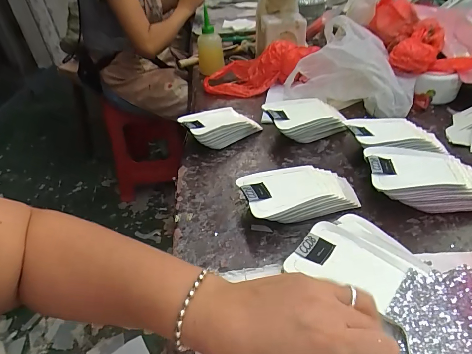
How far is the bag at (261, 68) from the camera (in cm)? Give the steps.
Edges: (213, 94), (311, 46)
Physical size ≈ 25.3 cm
Size in the image = √((311 − 213)² + (94 − 46)²) = 109 px
Focal length ≈ 320 px
Distance from the camera = focal length × physical size / size in the image = 320 × 25.3 / 109 = 74.3 cm
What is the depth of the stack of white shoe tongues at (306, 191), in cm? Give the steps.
Edges: (247, 202), (350, 185)
Physical size ≈ 14.2 cm
Size in the image = √((350 − 247)² + (202 − 185)²) = 104 px
Distance from the camera = focal length × physical size / size in the image = 320 × 14.2 / 104 = 43.7 cm
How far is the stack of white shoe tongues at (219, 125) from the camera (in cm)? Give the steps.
Edges: (177, 120), (262, 129)
Physical size ≈ 15.8 cm
Size in the image = √((262 − 177)² + (129 − 120)²) = 85 px
Distance from the camera = focal length × physical size / size in the image = 320 × 15.8 / 85 = 59.5 cm
